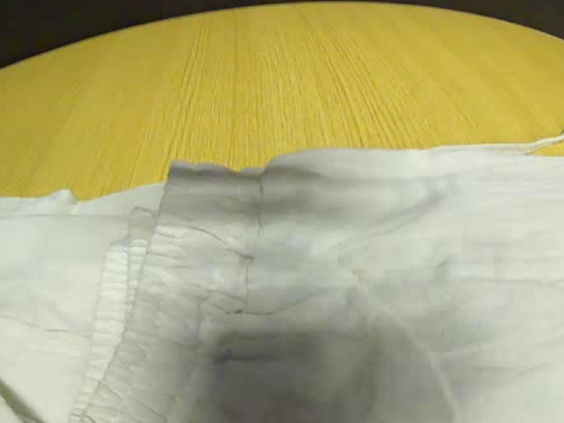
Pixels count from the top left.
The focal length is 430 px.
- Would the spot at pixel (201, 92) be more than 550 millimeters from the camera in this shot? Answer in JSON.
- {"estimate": false}
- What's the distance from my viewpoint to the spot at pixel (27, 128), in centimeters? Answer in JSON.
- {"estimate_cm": 33.3}
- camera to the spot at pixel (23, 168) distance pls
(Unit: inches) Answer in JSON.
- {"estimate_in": 11.4}
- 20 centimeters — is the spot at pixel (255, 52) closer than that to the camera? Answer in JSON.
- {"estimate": false}
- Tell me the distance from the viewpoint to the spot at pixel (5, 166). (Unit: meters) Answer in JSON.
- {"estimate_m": 0.299}
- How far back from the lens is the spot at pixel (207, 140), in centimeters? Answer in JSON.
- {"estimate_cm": 26.9}
